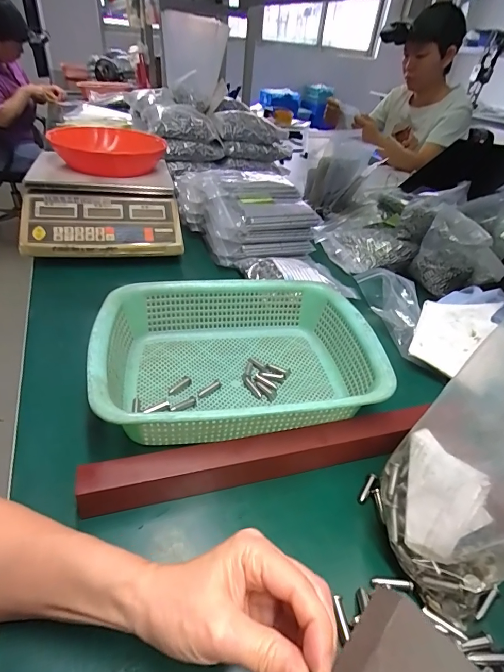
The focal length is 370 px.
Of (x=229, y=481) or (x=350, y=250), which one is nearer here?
(x=229, y=481)

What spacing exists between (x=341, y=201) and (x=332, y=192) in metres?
0.040

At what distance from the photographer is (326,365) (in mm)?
479

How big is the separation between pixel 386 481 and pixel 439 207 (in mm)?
583

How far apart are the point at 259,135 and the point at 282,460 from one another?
2.917ft

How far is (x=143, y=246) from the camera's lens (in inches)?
24.84

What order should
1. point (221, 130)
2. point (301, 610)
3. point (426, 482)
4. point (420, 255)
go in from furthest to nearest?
point (221, 130) > point (420, 255) > point (426, 482) > point (301, 610)

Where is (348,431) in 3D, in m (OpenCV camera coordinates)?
(0.095, 0.094, 0.366)

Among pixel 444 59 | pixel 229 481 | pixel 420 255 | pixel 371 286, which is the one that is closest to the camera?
pixel 229 481

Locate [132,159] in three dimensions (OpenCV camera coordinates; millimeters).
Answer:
(-208, -308, 645)

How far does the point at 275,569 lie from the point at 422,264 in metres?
0.622

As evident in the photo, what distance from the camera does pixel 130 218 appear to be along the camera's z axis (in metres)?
0.639

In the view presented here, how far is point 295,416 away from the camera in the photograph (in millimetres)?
356

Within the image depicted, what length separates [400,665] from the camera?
0.532 ft

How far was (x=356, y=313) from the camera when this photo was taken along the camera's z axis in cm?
44.9

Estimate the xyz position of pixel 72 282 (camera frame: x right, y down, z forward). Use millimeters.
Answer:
(-301, -90, 621)

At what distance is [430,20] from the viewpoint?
3.527 ft

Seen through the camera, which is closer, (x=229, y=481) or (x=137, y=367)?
(x=229, y=481)

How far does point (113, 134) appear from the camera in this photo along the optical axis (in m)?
0.738

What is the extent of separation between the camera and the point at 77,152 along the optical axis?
2.004ft

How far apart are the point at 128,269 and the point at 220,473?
442mm

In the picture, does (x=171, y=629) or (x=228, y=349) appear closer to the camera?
(x=171, y=629)

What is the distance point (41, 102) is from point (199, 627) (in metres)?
2.058
